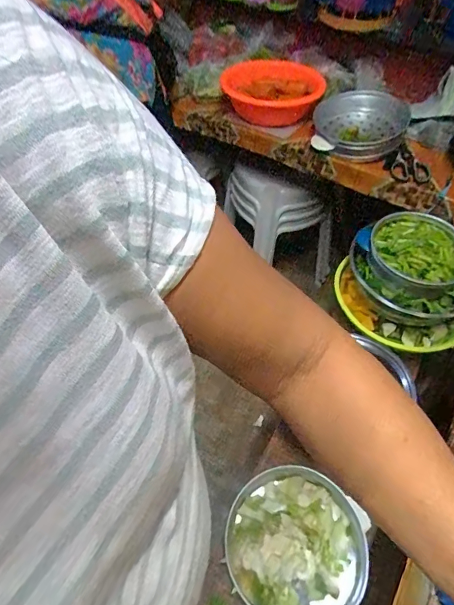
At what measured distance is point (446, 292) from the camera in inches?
32.92

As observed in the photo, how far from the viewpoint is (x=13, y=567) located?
0.495 ft

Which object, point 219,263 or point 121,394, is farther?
point 219,263

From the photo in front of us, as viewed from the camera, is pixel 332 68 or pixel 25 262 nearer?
pixel 25 262

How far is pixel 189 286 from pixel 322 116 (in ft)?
3.592

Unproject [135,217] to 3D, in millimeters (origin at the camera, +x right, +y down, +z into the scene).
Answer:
(-40, -37, 177)

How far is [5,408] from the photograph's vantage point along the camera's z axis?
14.5 centimetres

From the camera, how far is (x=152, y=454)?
18.7cm

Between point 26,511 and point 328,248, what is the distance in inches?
50.05

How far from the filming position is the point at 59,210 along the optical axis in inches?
6.06

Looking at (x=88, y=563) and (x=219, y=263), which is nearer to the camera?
(x=88, y=563)

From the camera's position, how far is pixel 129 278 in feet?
0.581

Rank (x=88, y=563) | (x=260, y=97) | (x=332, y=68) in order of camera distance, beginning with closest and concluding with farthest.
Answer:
(x=88, y=563) → (x=260, y=97) → (x=332, y=68)

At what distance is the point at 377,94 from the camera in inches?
42.88

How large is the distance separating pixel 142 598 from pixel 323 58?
1347mm

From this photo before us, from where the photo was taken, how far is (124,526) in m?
0.181

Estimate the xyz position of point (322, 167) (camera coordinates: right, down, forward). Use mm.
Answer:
(255, -361, 1082)

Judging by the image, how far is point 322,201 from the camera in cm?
120.1

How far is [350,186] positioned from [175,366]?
975 mm

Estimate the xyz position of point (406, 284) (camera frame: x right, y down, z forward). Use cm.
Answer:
(37.1, -3.6, 84.1)

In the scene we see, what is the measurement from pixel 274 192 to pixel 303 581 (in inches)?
41.91

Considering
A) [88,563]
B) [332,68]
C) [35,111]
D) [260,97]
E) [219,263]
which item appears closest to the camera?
[35,111]

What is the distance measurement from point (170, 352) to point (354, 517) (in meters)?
0.657
